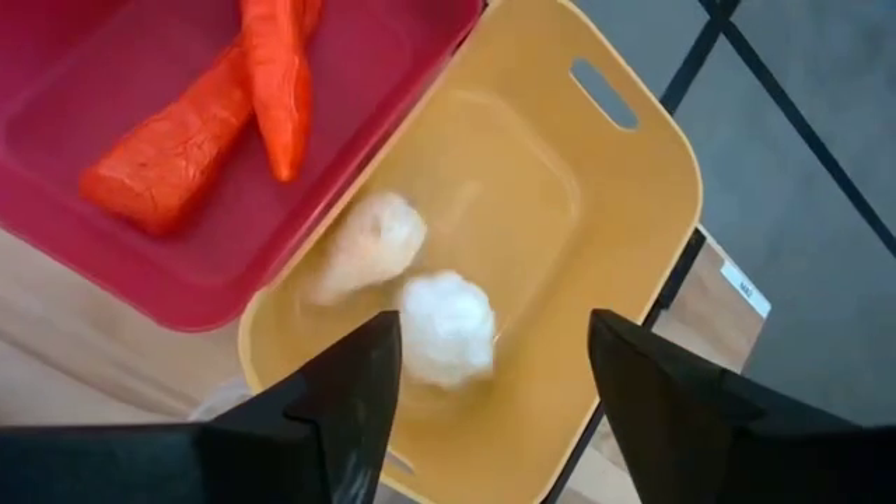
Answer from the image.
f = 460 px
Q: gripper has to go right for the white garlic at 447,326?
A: no
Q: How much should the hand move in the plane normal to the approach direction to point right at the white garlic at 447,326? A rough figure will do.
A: left: 13 mm, down: 47 mm
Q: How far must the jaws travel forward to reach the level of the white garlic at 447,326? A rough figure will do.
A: 85 mm
